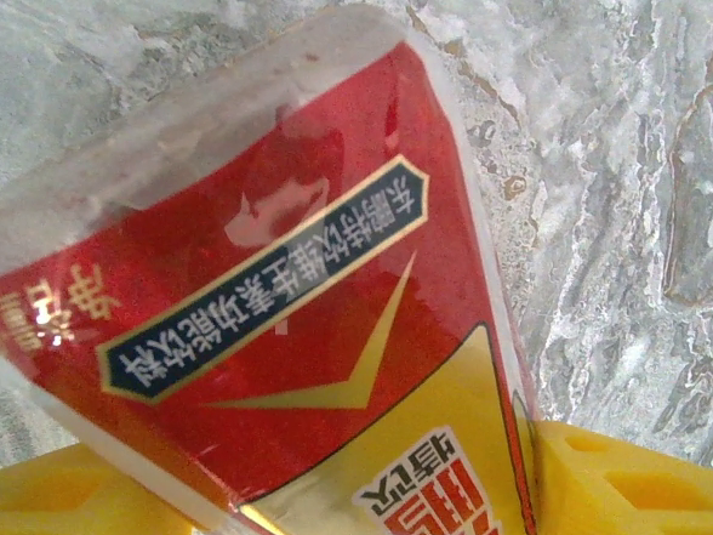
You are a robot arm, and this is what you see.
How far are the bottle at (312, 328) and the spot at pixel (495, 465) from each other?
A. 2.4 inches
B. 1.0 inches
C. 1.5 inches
C
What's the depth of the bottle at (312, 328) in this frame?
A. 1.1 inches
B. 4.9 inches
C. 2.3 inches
C
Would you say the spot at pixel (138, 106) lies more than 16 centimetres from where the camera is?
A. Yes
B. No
B
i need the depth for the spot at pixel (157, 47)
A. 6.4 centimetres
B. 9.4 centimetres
B
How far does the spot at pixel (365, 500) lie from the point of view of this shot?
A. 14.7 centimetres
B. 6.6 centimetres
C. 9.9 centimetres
B
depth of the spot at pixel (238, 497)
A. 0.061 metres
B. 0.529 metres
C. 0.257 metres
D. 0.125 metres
A
